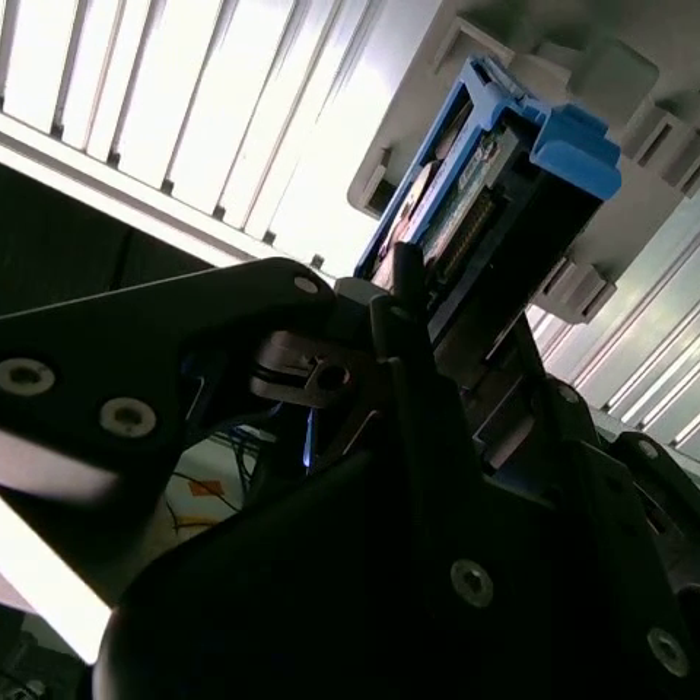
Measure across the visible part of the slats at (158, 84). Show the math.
Physical size ~ 3.5 cm
Edge pixels: (137, 77), (189, 94)
Size in pixels = sqrt((189 - 137)**2 + (94 - 77)**2) = 55 px
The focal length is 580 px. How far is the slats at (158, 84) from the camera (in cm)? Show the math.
Distance = focal length * physical size / size in pixels = 580 * 3.5 / 55 = 36.9 cm
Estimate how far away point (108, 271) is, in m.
1.347
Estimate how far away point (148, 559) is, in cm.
6.9
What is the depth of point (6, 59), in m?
0.374
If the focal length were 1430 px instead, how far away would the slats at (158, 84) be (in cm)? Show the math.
Distance = focal length * physical size / size in pixels = 1430 * 3.5 / 55 = 91.0 cm
